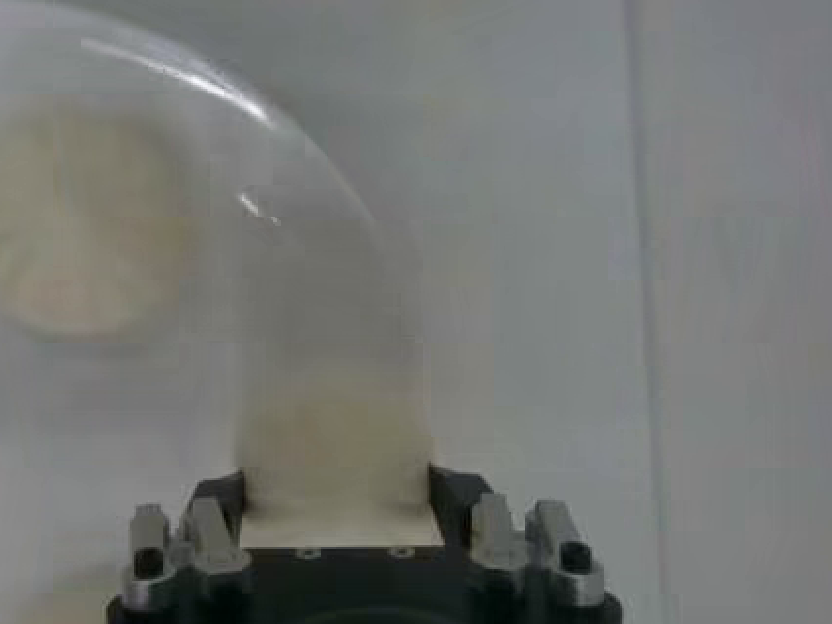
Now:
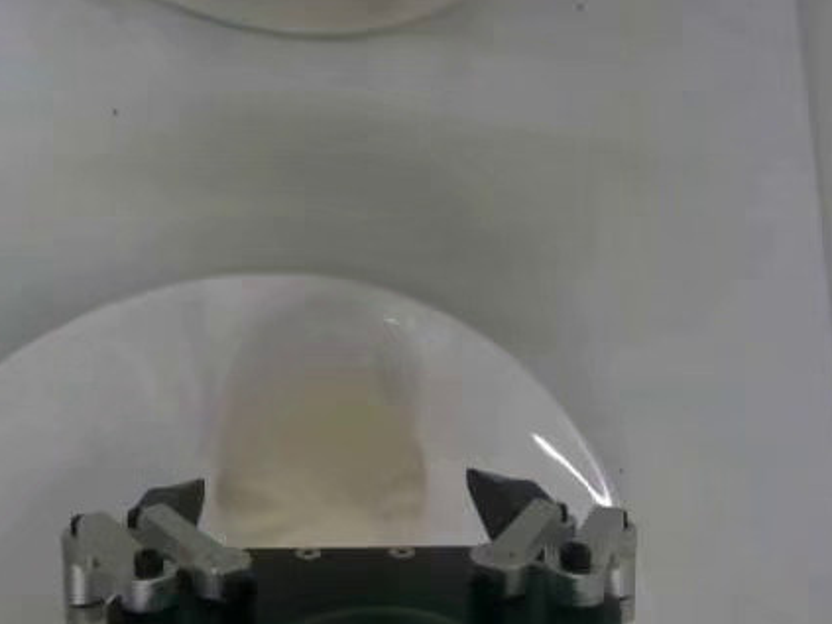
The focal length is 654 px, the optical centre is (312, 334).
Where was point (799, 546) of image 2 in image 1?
[609, 350]
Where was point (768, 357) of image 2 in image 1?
[587, 164]
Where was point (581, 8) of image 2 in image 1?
out of view
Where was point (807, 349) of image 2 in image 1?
[627, 161]
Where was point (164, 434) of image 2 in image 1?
out of view
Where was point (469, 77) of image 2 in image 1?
out of view
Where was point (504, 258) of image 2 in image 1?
[307, 31]
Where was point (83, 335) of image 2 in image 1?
out of view
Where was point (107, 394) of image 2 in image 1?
out of view
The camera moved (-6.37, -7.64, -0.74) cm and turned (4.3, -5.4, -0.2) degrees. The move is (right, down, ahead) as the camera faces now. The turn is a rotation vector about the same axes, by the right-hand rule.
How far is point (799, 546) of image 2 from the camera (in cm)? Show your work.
Same point in image 1: (609, 350)
Lens distortion: small
With the camera's turn undone = (609, 350) rotated by (-4.3, 5.4, 0.2) degrees = (688, 403)
Disparity in y = 403 - 546 = -143 px
Pixels from centre = 403 - 334 = 69 px
Depth = (focal length * move down - pixels from centre * move ahead) / disparity = (654 * (-7.64) - 69 * (-0.74)) / (-143) = (-4996.56 - (-51.06)) / (-143) = -4945.5 / (-143) = 34.6 cm
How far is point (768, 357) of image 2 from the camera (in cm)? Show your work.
Same point in image 1: (587, 164)
Lens distortion: small
With the camera's turn undone = (587, 164) rotated by (-4.3, 5.4, 0.2) degrees = (658, 210)
Disparity in y = 210 - 357 = -147 px
Pixels from centre = 210 - 334 = -124 px
Depth = (focal length * move down - pixels from centre * move ahead) / disparity = (654 * (-7.64) - (-124) * (-0.74)) / (-147) = (-4996.56 - 91.76) / (-147) = -5088.32 / (-147) = 34.6 cm
